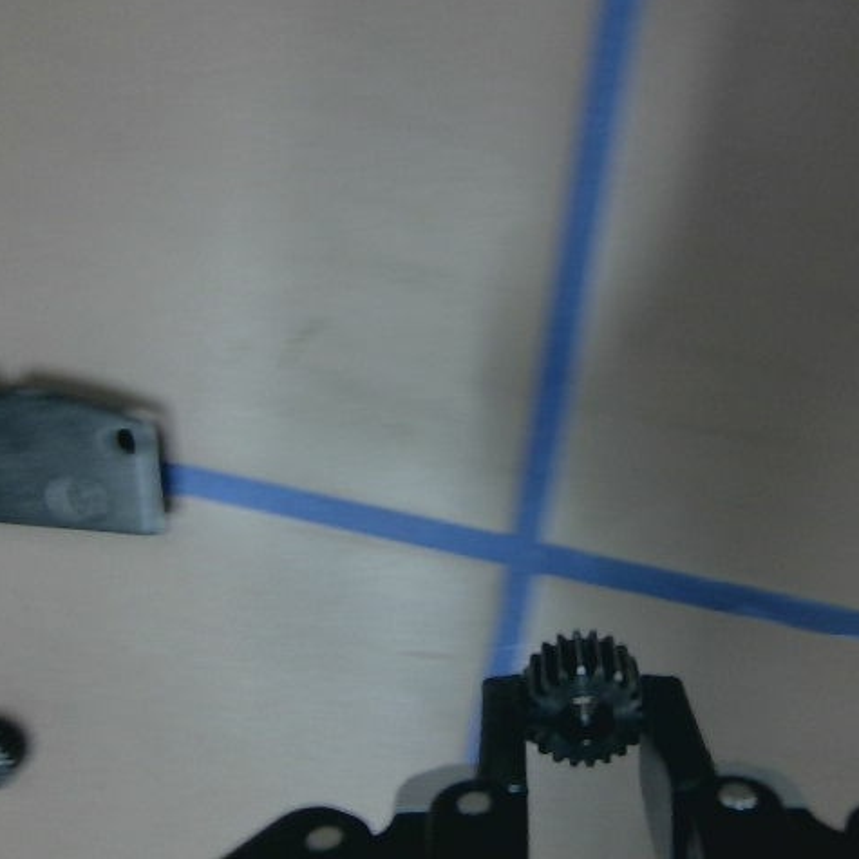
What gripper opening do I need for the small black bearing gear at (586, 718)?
0.7 inches

